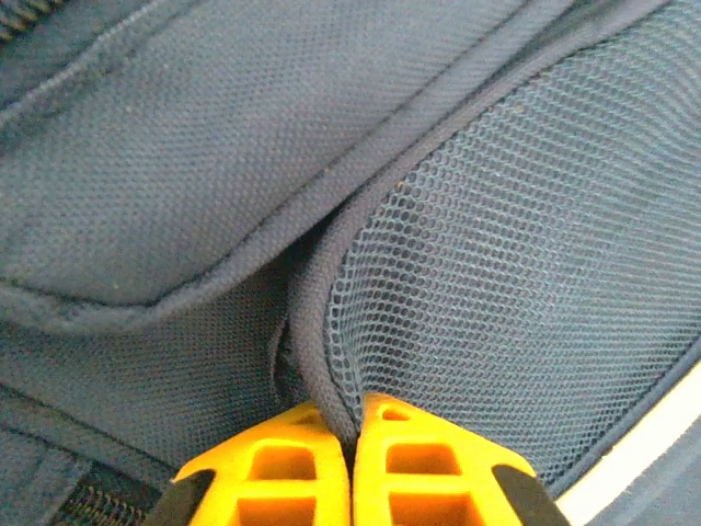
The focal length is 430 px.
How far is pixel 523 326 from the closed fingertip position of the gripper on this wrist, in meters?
0.048

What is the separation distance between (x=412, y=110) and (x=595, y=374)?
94mm

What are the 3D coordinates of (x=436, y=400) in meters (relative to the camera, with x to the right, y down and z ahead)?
(0.021, 0.033, 0.101)

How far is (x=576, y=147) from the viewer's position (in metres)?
0.096

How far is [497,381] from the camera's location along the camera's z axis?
10.6 centimetres

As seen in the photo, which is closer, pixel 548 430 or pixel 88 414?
pixel 88 414

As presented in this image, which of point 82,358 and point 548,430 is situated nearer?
point 82,358

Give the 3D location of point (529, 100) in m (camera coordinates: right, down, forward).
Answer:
(0.037, -0.032, 0.085)

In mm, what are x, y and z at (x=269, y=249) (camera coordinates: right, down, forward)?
(-13, -2, 72)

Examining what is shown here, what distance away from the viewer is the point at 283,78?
0.205ft

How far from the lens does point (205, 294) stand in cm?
6.9

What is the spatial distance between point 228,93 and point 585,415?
0.410ft

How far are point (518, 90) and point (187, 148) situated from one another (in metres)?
0.064

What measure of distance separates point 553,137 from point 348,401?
7.0 centimetres

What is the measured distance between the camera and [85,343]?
0.257 feet

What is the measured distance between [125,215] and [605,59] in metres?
0.098

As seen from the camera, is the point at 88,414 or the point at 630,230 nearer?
the point at 88,414

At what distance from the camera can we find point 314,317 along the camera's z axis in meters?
0.074

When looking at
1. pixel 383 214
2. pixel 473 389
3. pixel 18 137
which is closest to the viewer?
pixel 18 137

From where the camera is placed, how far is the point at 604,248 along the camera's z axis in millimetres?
111

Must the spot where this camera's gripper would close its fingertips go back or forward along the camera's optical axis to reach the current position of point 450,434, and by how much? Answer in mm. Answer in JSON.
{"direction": "back", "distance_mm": 22}

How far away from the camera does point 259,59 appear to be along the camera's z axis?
61 millimetres

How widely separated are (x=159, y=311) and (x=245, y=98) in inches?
1.40

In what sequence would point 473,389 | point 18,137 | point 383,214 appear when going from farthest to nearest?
1. point 473,389
2. point 383,214
3. point 18,137

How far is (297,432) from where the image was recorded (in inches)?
2.94

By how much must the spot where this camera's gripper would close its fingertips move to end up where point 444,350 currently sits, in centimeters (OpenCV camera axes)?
(2.2, -1.4, 0.4)

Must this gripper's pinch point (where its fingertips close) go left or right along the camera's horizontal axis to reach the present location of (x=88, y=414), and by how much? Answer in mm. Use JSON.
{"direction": "left", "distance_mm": 50}
